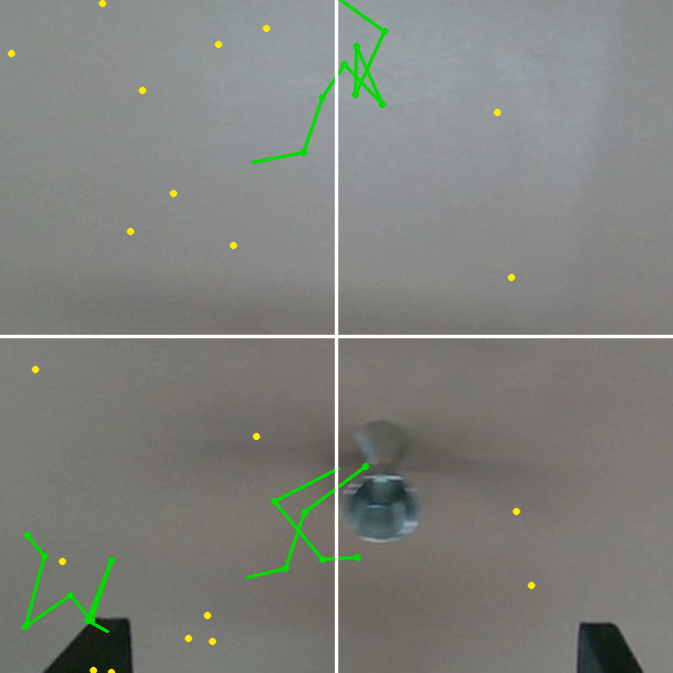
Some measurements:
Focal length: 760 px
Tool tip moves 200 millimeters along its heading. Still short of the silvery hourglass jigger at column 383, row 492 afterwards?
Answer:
Yes.
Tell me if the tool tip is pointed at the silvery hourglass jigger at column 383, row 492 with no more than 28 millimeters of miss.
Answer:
No.
